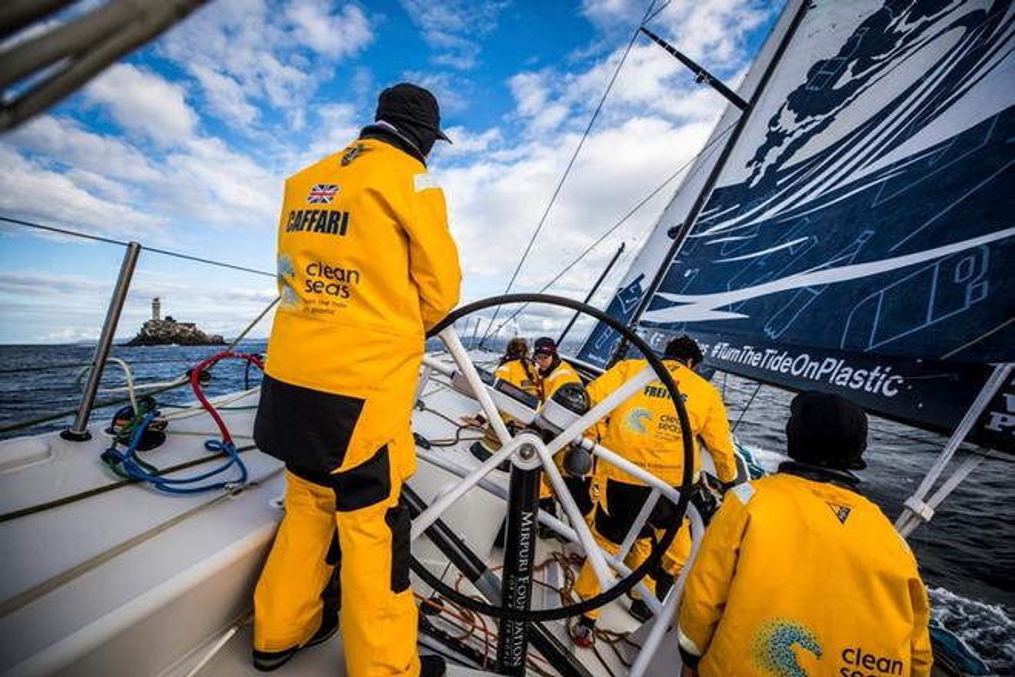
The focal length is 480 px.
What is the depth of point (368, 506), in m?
1.19
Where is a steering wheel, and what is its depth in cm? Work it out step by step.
Location: (548, 466)
Edge pixels: (554, 297), (563, 617)
Size in pixels = sqrt((563 - 554)^2 + (617 - 297)^2) = 320 px
Physical size ≈ 96.8 cm
Distance = focal length * physical size / size in pixels = 480 * 96.8 / 320 = 145.2 cm
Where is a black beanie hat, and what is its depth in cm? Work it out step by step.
Location: (826, 431)
Edge pixels: (789, 408), (866, 465)
Size in pixels = sqrt((866 - 789)^2 + (465 - 408)^2) = 96 px
Physical size ≈ 26.1 cm
Distance = focal length * physical size / size in pixels = 480 * 26.1 / 96 = 130.5 cm
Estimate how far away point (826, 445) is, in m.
1.30
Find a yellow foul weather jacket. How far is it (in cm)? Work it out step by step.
Location: (356, 302)
Edge pixels: (325, 471), (383, 142)
Size in pixels = sqrt((383 - 325)^2 + (471 - 142)^2) = 334 px
Physical size ≈ 82.6 cm
Distance = focal length * physical size / size in pixels = 480 * 82.6 / 334 = 118.7 cm
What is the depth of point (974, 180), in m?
2.05
